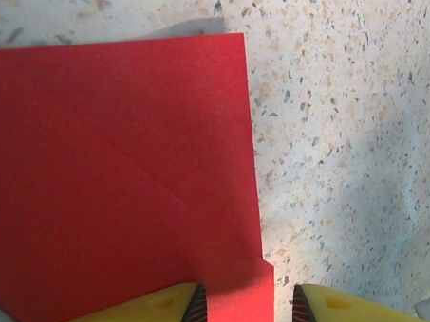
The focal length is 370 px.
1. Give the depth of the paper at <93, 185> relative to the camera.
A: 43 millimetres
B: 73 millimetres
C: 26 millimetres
B: 73 millimetres
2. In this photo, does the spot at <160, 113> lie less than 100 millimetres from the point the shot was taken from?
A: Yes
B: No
A: Yes
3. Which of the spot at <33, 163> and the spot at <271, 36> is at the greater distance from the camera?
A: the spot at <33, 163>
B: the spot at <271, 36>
B: the spot at <271, 36>
